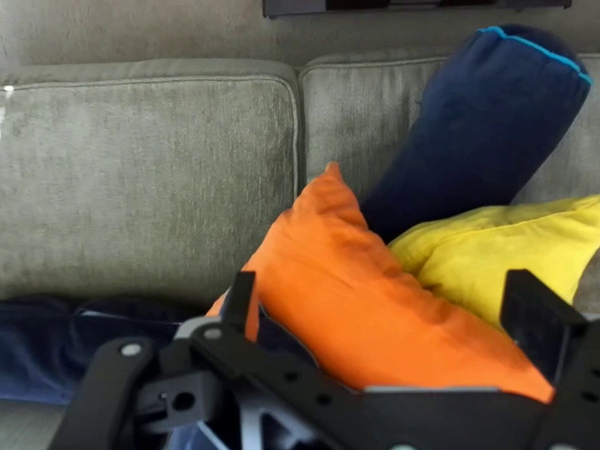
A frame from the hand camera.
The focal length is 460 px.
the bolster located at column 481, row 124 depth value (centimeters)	54.1
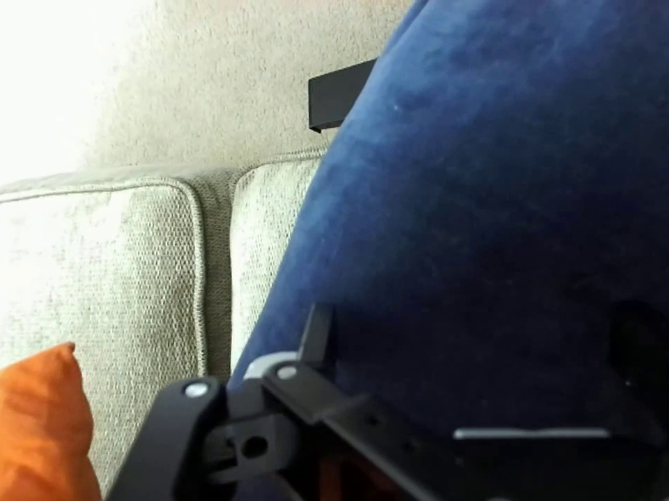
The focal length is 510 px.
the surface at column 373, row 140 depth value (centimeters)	15.4
